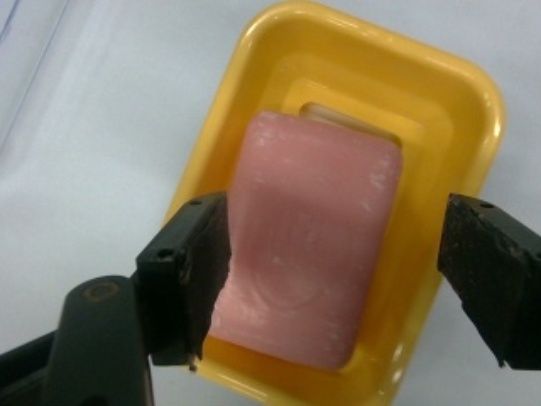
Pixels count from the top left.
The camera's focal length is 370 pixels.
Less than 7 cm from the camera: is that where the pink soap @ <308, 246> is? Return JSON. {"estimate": false}
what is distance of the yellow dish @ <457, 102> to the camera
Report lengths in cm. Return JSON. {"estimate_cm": 12.2}
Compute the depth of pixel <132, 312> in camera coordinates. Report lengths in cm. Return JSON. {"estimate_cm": 6.3}
